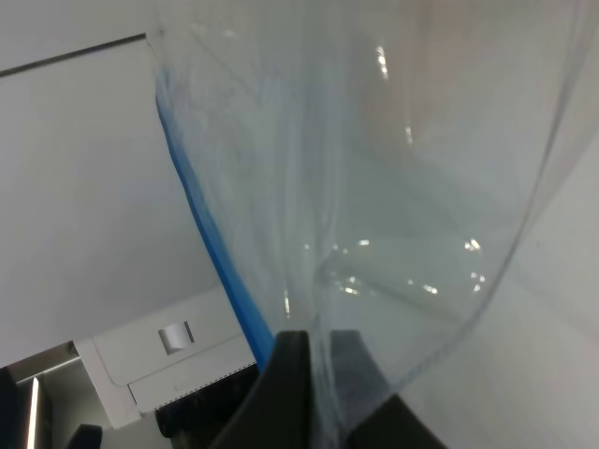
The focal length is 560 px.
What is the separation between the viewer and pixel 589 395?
0.829 feet

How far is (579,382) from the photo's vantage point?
25.6cm

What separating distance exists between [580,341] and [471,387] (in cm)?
10.7

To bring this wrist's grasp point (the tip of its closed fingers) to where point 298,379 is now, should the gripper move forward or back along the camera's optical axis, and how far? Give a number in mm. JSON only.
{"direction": "back", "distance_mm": 27}

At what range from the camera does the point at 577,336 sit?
0.247 m

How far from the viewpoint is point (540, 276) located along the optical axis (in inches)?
9.99

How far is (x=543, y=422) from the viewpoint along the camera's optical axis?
0.964 ft

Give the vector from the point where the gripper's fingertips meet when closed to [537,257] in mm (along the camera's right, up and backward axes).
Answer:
(102, 18, -132)

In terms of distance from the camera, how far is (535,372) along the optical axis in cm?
28.4

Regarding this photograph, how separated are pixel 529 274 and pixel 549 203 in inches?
1.59

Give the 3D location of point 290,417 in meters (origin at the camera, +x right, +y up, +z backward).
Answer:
(-0.001, -0.029, -0.086)

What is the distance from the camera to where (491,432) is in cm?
34.5

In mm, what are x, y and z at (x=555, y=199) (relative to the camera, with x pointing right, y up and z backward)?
(105, 12, -233)

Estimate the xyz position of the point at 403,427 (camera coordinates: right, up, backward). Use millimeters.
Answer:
(15, -29, -81)

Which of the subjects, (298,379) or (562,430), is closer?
(298,379)

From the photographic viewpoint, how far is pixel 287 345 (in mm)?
106

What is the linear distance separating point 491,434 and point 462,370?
0.051 m

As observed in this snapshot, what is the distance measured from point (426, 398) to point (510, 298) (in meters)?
0.097

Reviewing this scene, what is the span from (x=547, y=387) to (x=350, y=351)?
0.216 m

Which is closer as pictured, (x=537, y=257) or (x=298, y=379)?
(x=298, y=379)

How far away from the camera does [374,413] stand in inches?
3.35

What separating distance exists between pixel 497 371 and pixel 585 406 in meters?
0.057

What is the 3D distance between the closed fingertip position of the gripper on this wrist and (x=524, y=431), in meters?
0.241
